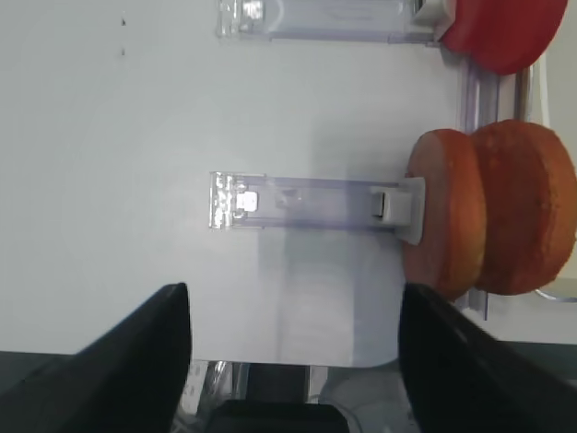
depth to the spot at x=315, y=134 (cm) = 30.4
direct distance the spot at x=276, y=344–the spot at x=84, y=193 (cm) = 16.5
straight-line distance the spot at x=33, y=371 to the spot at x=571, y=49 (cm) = 43.0
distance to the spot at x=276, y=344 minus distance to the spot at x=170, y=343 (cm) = 21.1
